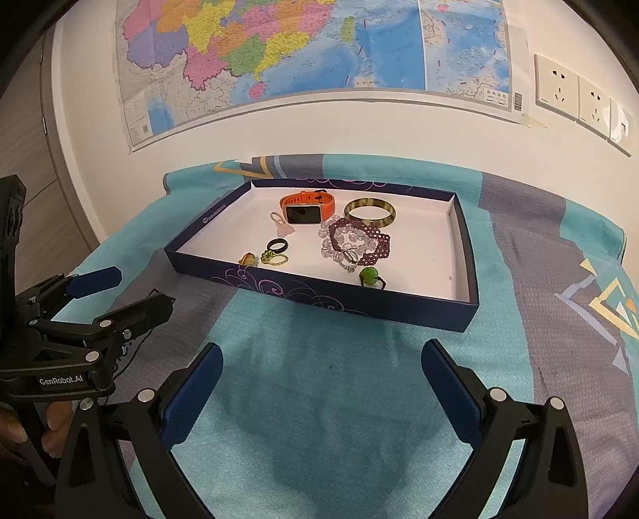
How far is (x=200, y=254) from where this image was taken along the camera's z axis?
26.4 cm

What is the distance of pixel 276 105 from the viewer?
34.2cm

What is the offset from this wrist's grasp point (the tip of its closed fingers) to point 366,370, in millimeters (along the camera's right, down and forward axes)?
(28, 24, 20)

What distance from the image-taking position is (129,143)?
19.48 inches

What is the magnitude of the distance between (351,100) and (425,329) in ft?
1.107

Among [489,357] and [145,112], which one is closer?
[489,357]

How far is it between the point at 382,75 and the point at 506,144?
0.693ft

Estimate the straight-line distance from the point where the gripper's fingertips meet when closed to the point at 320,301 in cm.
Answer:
6.0

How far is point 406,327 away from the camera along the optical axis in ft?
0.555

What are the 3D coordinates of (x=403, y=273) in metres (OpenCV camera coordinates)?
(0.074, -0.003, 0.210)

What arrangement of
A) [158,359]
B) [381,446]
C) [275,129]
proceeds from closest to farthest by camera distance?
[381,446], [158,359], [275,129]

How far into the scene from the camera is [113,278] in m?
0.164

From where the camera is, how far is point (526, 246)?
21.6cm

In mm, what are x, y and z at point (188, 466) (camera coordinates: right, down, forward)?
(-83, 119, 102)

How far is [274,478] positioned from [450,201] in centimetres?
32.6

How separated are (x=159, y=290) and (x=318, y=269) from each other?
6.90 inches

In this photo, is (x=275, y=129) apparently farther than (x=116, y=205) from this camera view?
No

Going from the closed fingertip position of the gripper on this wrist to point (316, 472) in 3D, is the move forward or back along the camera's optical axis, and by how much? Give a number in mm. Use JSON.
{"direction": "back", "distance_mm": 26}

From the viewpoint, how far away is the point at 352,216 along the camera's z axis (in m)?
0.269

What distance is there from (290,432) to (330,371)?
48 millimetres

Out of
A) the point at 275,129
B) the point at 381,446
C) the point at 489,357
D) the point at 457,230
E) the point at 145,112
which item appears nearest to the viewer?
the point at 381,446

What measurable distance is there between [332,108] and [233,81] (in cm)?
20.3

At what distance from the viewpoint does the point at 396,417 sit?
0.400 ft

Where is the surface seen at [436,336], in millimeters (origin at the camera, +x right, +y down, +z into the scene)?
(84, 43, 159)

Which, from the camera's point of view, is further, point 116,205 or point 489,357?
point 116,205

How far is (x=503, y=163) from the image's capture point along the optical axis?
0.268 meters

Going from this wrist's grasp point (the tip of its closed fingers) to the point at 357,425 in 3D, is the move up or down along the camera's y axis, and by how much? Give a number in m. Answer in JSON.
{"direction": "down", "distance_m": 0.050}
